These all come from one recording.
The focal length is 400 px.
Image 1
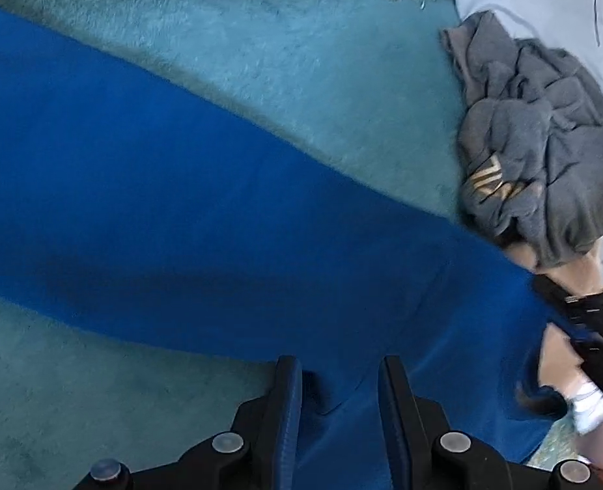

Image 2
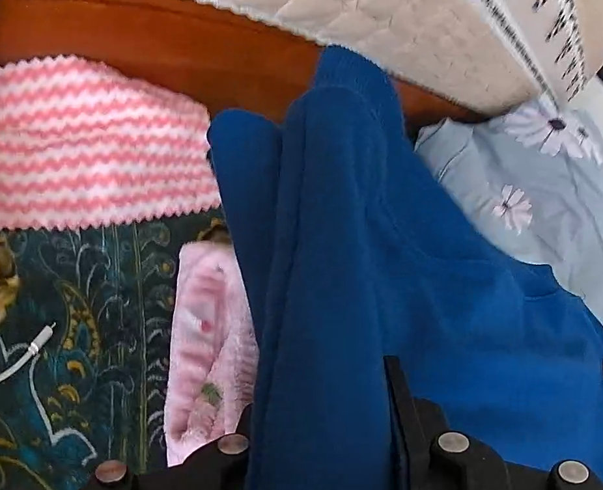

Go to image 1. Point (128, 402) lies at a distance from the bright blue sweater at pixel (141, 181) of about 3.8in.
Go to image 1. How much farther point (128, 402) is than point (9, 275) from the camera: 1.2in.
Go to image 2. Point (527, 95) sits 28.9in from the camera.
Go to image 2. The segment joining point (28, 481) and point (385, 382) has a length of 7.9in.
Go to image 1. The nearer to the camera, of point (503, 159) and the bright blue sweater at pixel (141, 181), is the bright blue sweater at pixel (141, 181).
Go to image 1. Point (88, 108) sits 5.8in from the camera.
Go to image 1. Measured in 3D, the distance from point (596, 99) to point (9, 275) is 23.4in.
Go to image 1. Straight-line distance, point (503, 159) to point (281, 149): 8.5in.
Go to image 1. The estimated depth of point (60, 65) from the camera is 5.4in.
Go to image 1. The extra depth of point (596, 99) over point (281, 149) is 6.9in.
